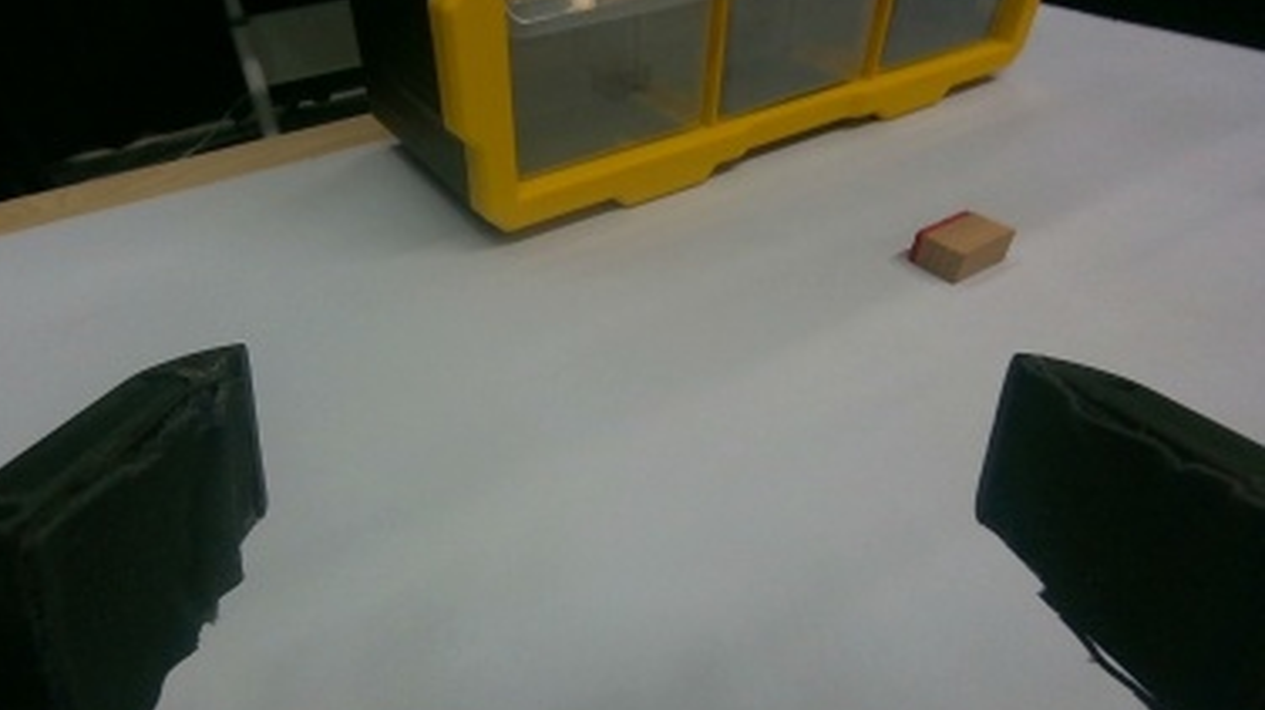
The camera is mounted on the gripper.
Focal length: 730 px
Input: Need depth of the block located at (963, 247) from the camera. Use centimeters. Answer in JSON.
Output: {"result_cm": 30.3}
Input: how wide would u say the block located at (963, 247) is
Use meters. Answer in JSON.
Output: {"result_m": 0.036}
